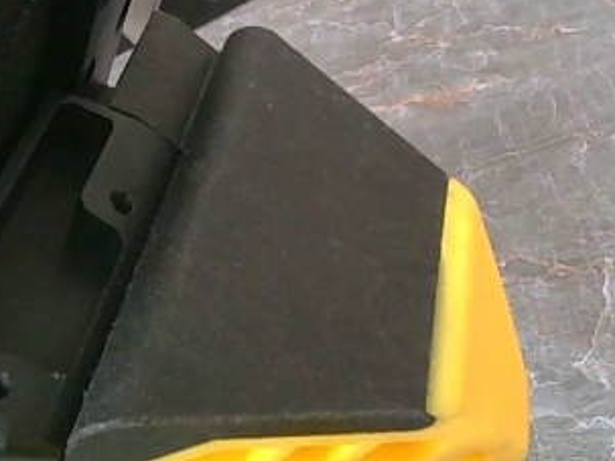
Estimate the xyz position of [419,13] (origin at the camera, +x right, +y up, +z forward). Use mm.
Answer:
(58, 112, 406)

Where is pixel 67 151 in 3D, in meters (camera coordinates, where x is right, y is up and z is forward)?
(-0.029, 0.010, 0.097)

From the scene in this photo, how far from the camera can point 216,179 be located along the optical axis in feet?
0.297

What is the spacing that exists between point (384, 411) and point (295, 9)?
391 mm

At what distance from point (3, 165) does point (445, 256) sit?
0.053 metres

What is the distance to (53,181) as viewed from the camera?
0.094 m

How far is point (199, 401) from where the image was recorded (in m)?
0.076

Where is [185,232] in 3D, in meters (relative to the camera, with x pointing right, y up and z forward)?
(-0.013, 0.000, 0.086)

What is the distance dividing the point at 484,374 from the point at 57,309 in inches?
2.00

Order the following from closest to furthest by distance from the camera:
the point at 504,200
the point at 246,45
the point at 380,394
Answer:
1. the point at 380,394
2. the point at 246,45
3. the point at 504,200

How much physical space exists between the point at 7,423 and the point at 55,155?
0.034m

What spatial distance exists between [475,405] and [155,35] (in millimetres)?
63

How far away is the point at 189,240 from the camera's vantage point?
0.279 feet

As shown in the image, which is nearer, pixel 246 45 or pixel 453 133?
pixel 246 45

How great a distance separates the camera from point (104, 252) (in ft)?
0.301

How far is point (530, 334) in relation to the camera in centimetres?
28.3

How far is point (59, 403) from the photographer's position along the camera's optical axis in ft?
0.256

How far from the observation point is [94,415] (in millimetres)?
74

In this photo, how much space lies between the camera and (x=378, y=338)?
88 millimetres

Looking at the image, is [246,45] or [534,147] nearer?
[246,45]

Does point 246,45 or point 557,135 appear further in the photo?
point 557,135

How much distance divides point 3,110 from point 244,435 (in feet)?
0.133

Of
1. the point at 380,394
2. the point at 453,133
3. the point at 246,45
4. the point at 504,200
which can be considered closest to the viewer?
the point at 380,394
